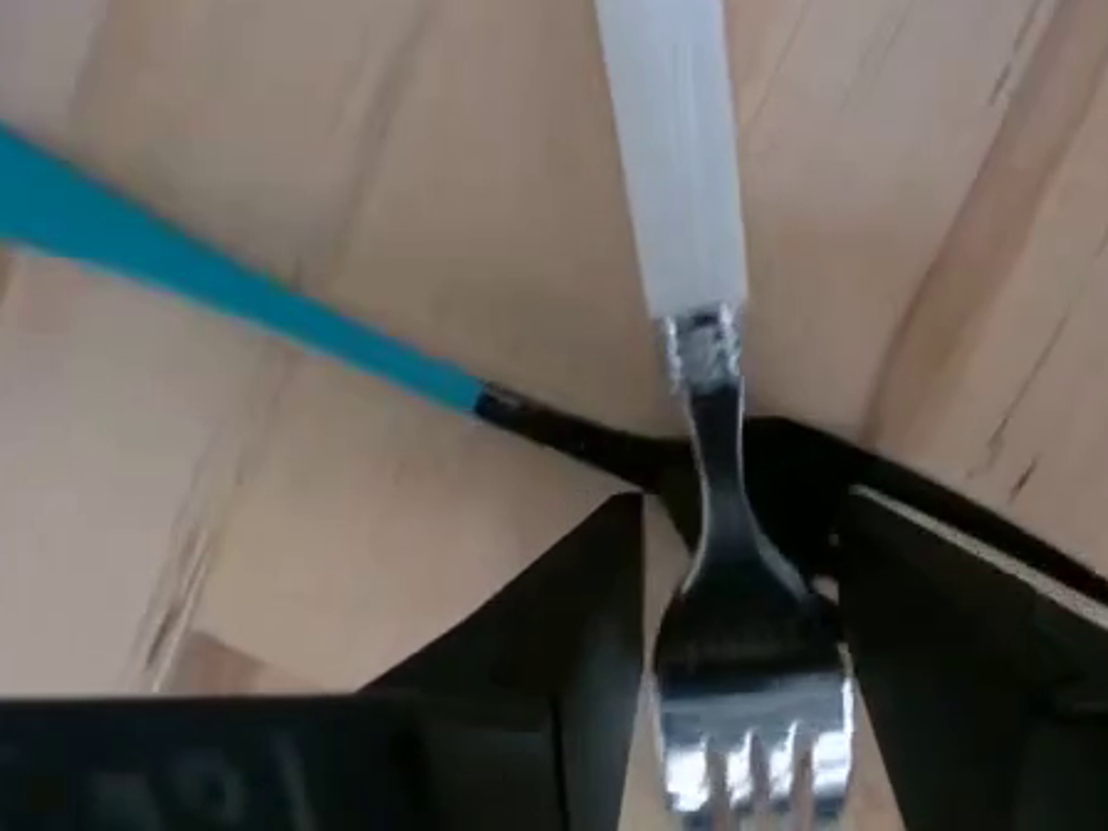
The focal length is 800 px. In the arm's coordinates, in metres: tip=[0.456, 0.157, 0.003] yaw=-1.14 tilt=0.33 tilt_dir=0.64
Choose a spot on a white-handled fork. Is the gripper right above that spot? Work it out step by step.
White-handled fork: at (698, 312)
Spot straight below the gripper: (752, 522)
Offset right in the picture ≈ -0.007 m
Offset up in the picture ≈ 0.028 m
Picture right, in the arm's axes = (cos(yaw), sin(yaw)) = (cos(-1.14), sin(-1.14)) = (0.418, -0.909)
Picture up, in the arm's axes = (-sin(yaw), cos(yaw)) = (0.909, 0.418)
Move = offset right × picture right + offset up × picture up = -0.007 × (0.418, -0.909) + 0.028 × (0.909, 0.418) = (0.023, 0.018) m
Goal = tip + move = (0.456, 0.157) + (0.023, 0.018) = (0.479, 0.175) m
Distance to move = √(0.023² + 0.018²) = 0.029 m
Lined up (within 0.02 m)? 0.029 ≥ 0.02, so no
